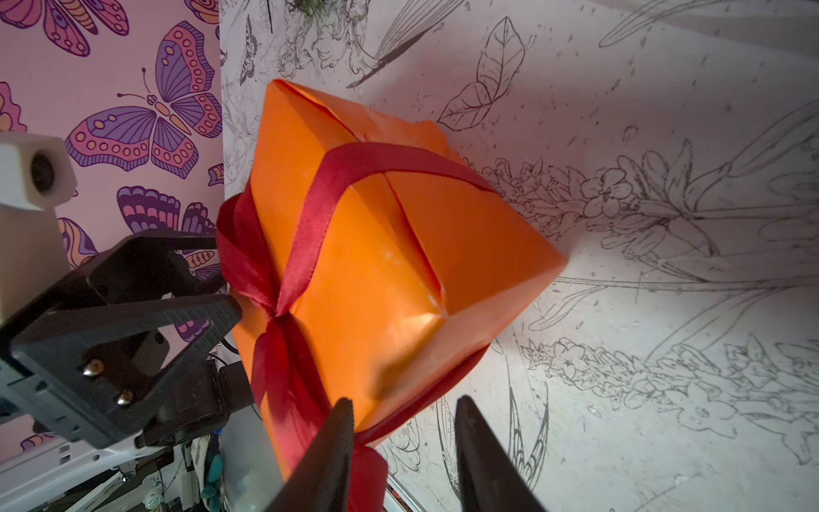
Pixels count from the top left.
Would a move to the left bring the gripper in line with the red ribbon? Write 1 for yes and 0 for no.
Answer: 1
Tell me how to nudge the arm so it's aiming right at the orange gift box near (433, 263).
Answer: 0.9cm to the right and 4.6cm up
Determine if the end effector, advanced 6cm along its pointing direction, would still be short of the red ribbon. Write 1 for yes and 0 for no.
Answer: 0
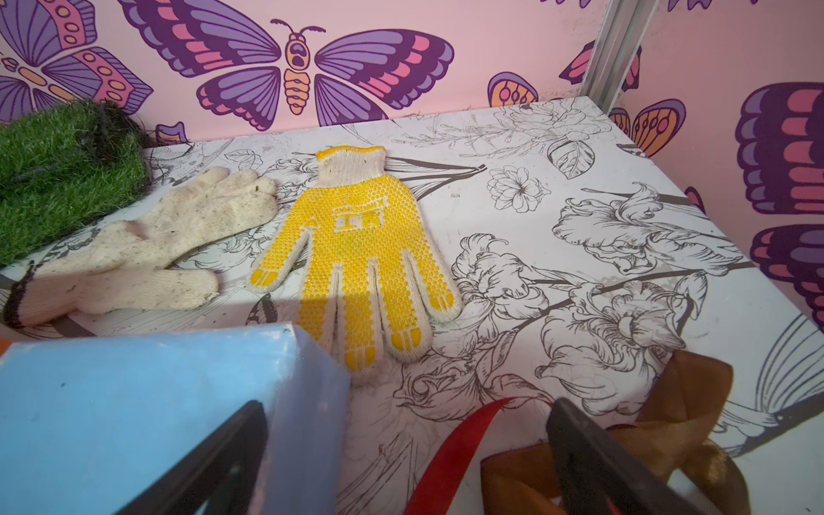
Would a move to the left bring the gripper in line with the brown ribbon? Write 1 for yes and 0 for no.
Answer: 0
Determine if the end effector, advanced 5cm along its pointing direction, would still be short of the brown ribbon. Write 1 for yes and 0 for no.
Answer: 0
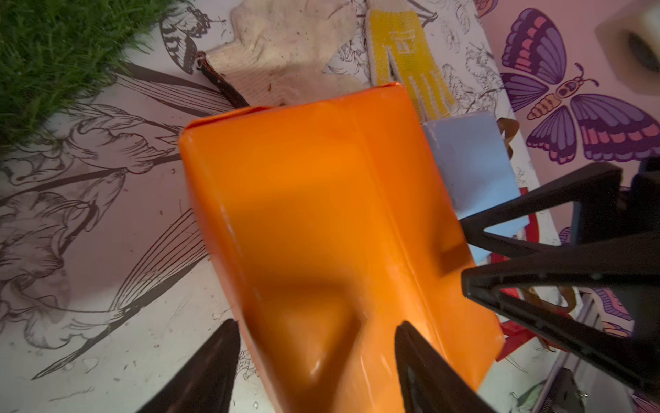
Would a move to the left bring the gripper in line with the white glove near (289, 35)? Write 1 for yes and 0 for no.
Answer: 1
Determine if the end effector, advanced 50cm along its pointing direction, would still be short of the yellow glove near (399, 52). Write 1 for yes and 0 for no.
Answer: 0
